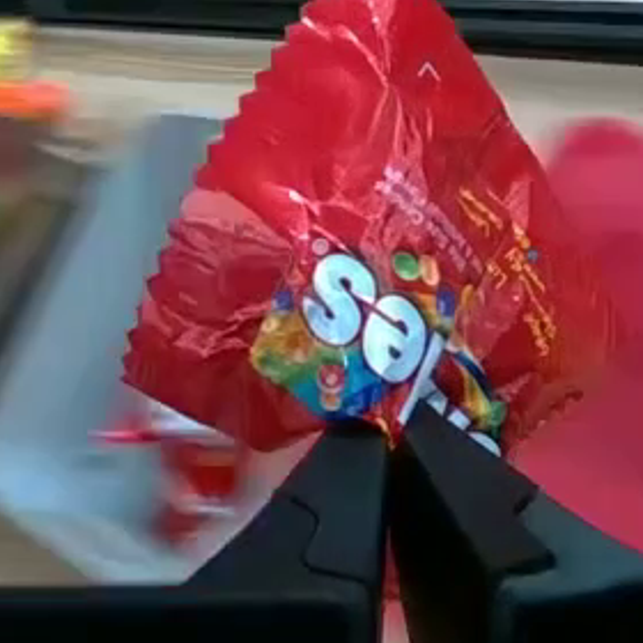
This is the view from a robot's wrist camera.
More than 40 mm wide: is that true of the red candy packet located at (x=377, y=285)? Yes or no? yes
